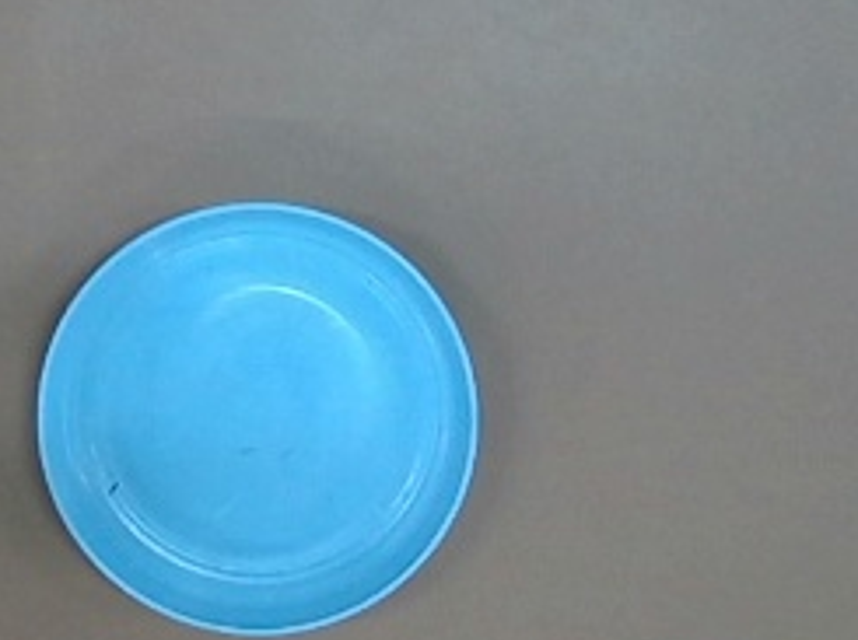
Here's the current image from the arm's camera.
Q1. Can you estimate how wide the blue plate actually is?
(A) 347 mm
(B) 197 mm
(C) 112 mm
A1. B

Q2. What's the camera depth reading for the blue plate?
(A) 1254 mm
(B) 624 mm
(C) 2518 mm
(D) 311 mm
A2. B

